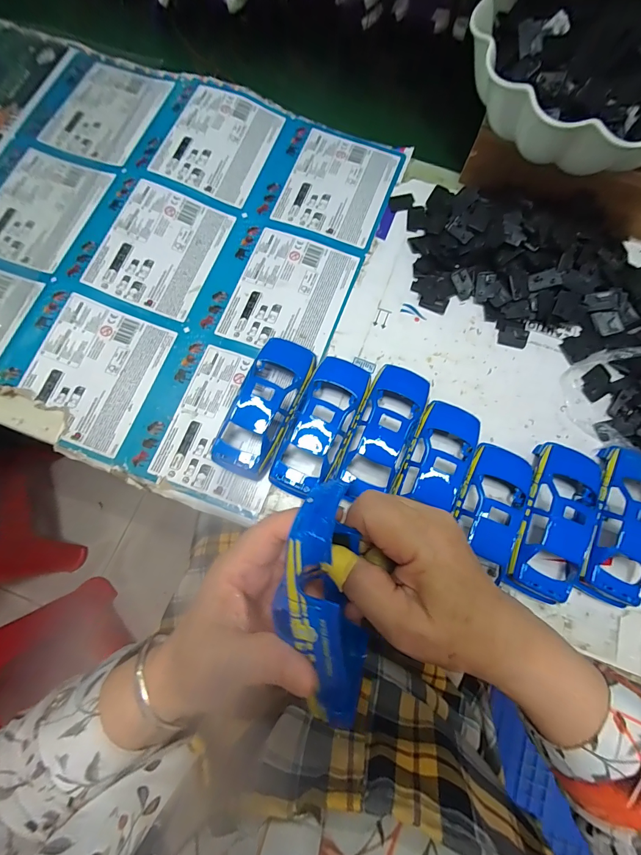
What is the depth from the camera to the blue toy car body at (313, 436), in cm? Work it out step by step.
Edges: (348, 361), (291, 495)
Actual size parallel to the image plane ≈ 12.6 cm
Size in the image = √((348 - 291)² + (495 - 361)²) = 146 px
Focal length ≈ 350 px
Distance = focal length × actual size / size in the image = 350 × 12.6 / 146 = 30.2 cm
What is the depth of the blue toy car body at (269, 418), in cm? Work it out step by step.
Edges: (294, 343), (232, 473)
Actual size parallel to the image plane ≈ 12.7 cm
Size in the image = √((294 - 232)² + (473 - 343)²) = 144 px
Distance = focal length × actual size / size in the image = 350 × 12.7 / 144 = 30.9 cm
